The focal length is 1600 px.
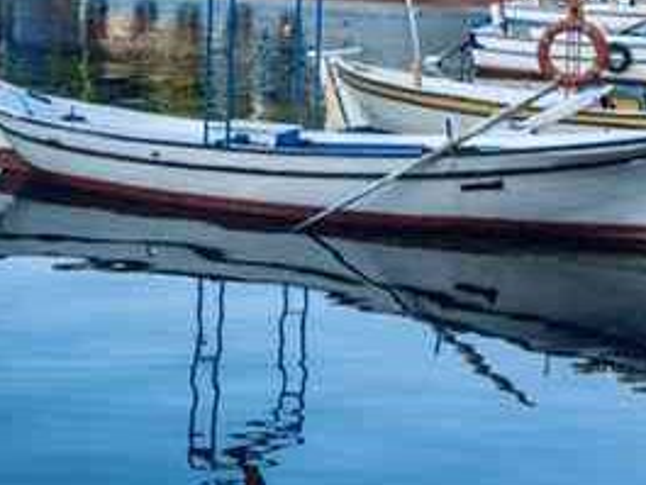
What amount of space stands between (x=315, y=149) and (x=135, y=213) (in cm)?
284

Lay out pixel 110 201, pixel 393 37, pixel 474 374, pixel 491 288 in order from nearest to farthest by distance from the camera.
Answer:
1. pixel 474 374
2. pixel 491 288
3. pixel 110 201
4. pixel 393 37

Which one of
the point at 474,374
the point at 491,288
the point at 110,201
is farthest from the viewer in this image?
the point at 110,201

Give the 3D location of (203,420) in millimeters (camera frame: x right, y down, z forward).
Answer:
(-977, 1454, 13197)

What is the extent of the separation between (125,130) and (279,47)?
2268 centimetres

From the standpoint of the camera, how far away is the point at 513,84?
30449mm

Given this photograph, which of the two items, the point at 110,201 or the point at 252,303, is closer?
the point at 252,303

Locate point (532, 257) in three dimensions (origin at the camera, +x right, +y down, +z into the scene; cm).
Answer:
(246, 16, 1975)

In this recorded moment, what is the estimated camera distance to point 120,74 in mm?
37119

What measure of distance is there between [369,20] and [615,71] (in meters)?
24.8

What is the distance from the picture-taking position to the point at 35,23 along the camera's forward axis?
5079 cm

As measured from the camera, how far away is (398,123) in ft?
84.1

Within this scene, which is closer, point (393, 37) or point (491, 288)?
point (491, 288)

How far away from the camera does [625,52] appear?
29.0 meters

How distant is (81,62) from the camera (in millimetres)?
39666

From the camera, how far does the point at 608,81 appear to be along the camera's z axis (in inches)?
890

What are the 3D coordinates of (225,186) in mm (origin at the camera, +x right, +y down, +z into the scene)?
(-1254, -721, 20787)

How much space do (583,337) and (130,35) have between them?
32929mm

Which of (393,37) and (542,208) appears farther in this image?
(393,37)

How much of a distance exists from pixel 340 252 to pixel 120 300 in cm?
356

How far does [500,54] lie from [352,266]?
13153 millimetres

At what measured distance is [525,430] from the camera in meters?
13.4

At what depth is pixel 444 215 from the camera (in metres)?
20.2
